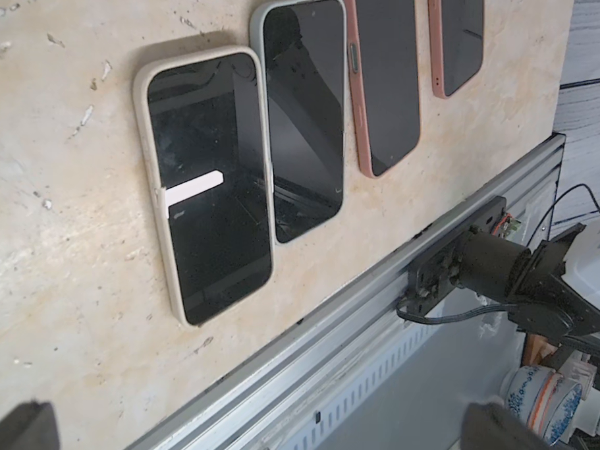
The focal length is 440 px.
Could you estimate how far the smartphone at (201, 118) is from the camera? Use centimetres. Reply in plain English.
Seen from the camera, the smartphone at (201, 118) lies at a depth of 23 cm.
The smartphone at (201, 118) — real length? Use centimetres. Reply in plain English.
At its longest, the smartphone at (201, 118) measures roughly 15 cm.
